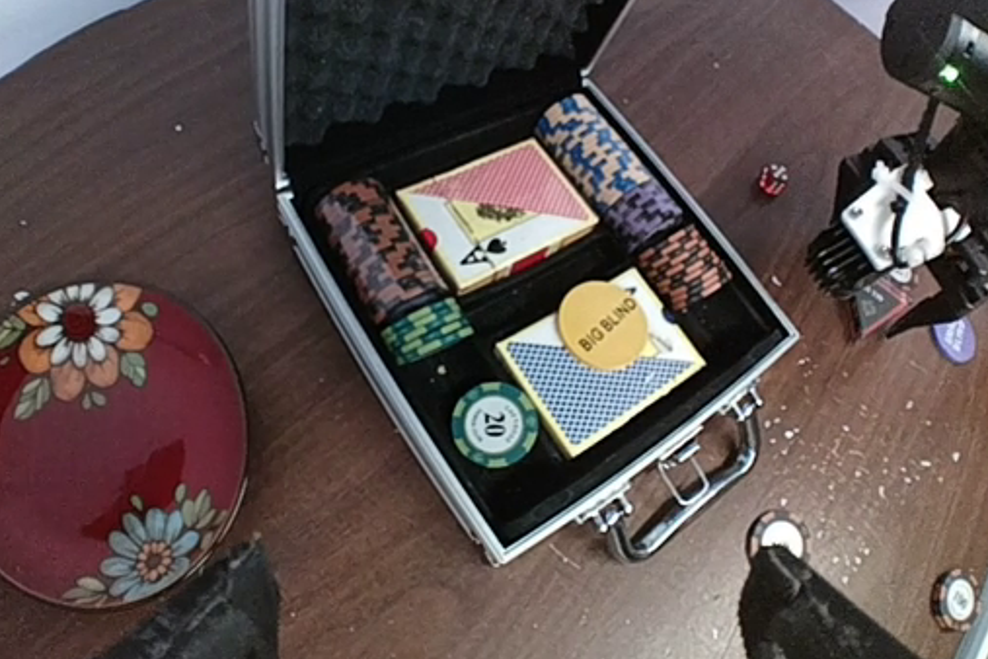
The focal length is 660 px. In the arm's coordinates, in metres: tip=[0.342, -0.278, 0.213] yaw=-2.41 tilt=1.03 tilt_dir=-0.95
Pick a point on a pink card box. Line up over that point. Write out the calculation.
Pink card box: pixel (497, 215)
Spot straight below the gripper: (426, 621)
Offset right in the picture ≈ 0.024 m
Offset up in the picture ≈ 0.199 m
Picture right, in the arm's axes = (cos(yaw), sin(yaw)) = (cos(-2.41), sin(-2.41)) = (-0.744, -0.668)
Picture up, in the arm's axes = (-sin(yaw), cos(yaw)) = (0.668, -0.744)
Move = offset right × picture right + offset up × picture up = 0.024 × (-0.744, -0.668) + 0.199 × (0.668, -0.744) = (0.115, -0.164) m
Target = tip + move = (0.342, -0.278) + (0.115, -0.164) = (0.457, -0.442) m
Distance to move = √(0.115² + (-0.164)²) = 0.200 m
Lined up to begin with (within 0.02 m)? 0.200 ≥ 0.02, so no
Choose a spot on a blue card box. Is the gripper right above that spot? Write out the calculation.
Blue card box: pixel (603, 381)
Spot straight below the gripper: (426, 621)
Offset right in the picture ≈ 0.077 m
Offset up in the picture ≈ 0.112 m
Picture right, in the arm's axes = (cos(yaw), sin(yaw)) = (cos(-2.41), sin(-2.41)) = (-0.744, -0.668)
Picture up, in the arm's axes = (-sin(yaw), cos(yaw)) = (0.668, -0.744)
Move = offset right × picture right + offset up × picture up = 0.077 × (-0.744, -0.668) + 0.112 × (0.668, -0.744) = (0.018, -0.135) m
Target = tip + move = (0.342, -0.278) + (0.018, -0.135) = (0.360, -0.413) m
Distance to move = √(0.018² + (-0.135)²) = 0.136 m
Lined up (within 0.02 m)? 0.136 ≥ 0.02, so no
